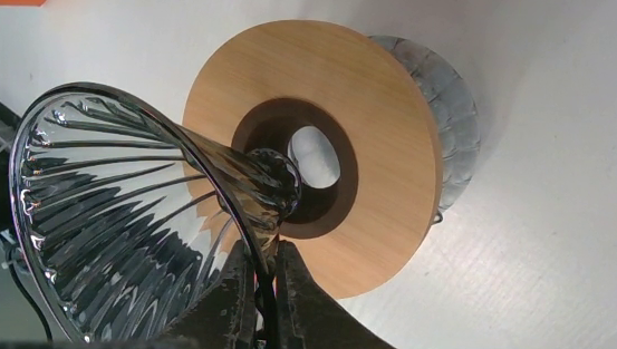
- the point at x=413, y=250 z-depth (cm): 18.5
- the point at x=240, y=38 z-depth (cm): 19.8
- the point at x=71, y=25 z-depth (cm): 39.3
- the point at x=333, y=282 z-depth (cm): 20.6
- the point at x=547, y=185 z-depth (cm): 25.9
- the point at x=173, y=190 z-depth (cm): 17.9
